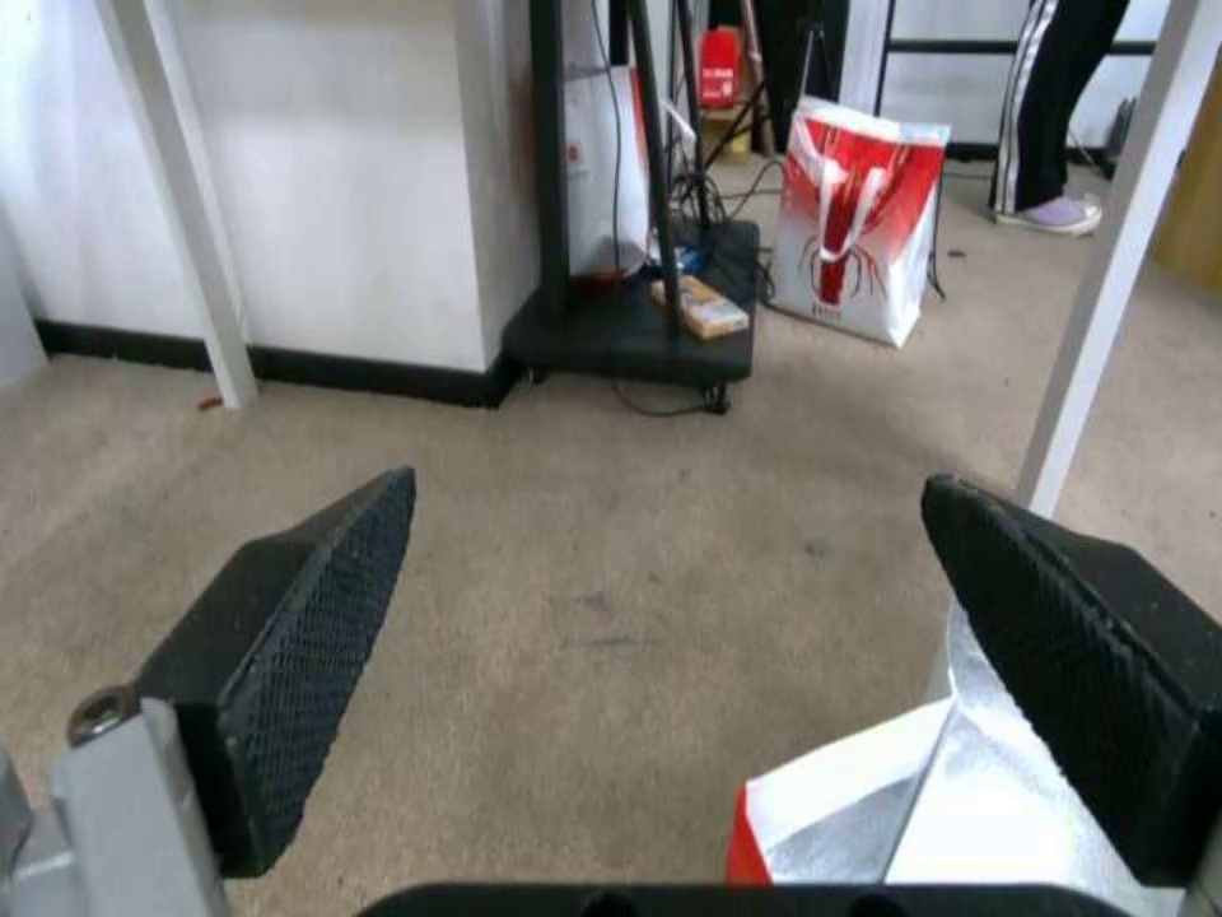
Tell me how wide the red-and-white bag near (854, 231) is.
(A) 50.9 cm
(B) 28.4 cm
B
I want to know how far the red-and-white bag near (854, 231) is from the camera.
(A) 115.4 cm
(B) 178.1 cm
A
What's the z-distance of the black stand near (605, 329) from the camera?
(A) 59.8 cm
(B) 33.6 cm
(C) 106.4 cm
C
